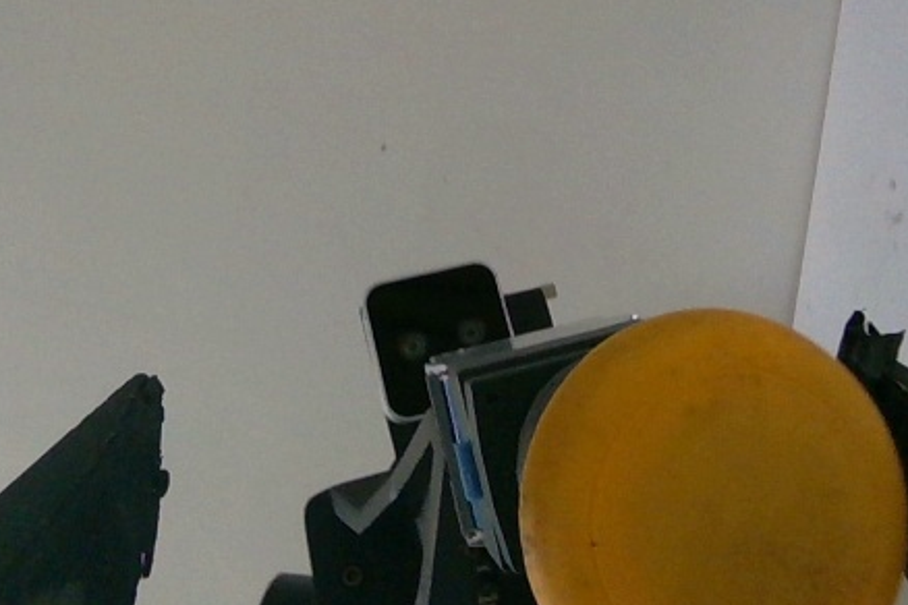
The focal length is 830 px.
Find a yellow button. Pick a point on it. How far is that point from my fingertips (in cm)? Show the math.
Where the fingertips would meet: pixel (464, 378), depth ≈ 10.0 cm
Yellow button: pixel (714, 514), depth ≈ 7.1 cm
Forward = object depth − fingertip depth = 7.1 − 10.0 = -2.9 cm
Right of the fingertips ≈ 1.9 cm
Down from the fingertips ≈ 0.5 cm
Distance = √(forward² + right² + down²) = √((-2.9)² + 1.9² + 0.5²) = 3.5 cm
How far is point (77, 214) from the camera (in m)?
0.84
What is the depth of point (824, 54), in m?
0.78
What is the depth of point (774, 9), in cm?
78.6
